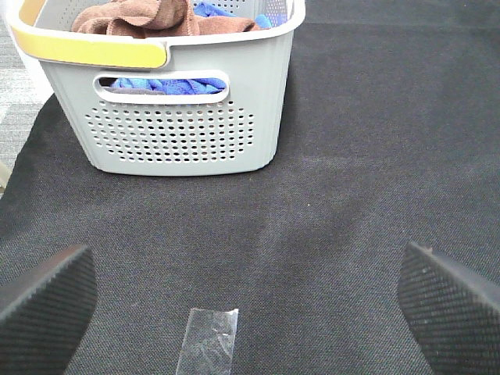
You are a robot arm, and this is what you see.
The grey basket at column 180, row 124 has a depth from the camera of 393 millimetres.
The alignment correction needed for the brown towel at column 148, row 16 in the gripper's own frame is 104 millimetres to the left and 79 millimetres up.
The lateral shift required before the jaws line up with the grey basket at column 180, row 124 is 65 millimetres to the left.
The forward distance from the fingertips along the gripper's pointing direction to the brown towel at column 148, row 16 is 356 millimetres.
